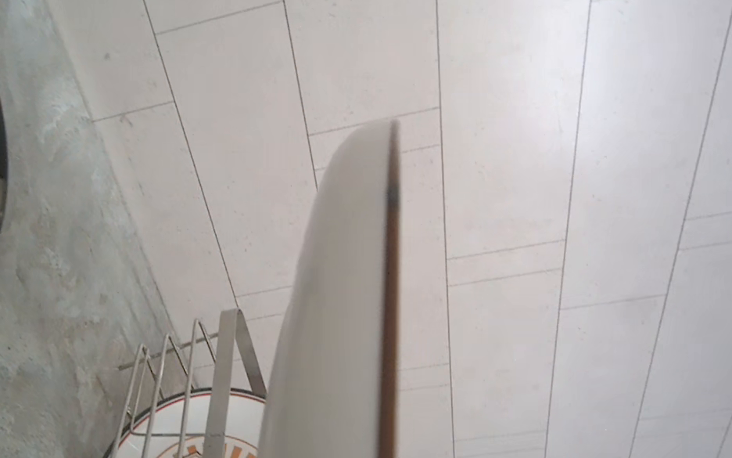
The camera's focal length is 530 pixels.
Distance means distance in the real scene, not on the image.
As the crow flies, the spot at (160, 450) to the spot at (66, 350) is 9.9cm.
The distance from the camera to the spot at (424, 343) minus the distance to the spot at (107, 8) comes out to 26.7cm.
The depth at the spot at (160, 450) is 36.3cm.
Between the spot at (66, 350) and the spot at (136, 212), the greater distance from the camera belongs to the spot at (136, 212).
In this image, the depth of the spot at (651, 374) is roughly 77.8cm.
The distance from the camera to the spot at (385, 59) comes out to 51.0cm.
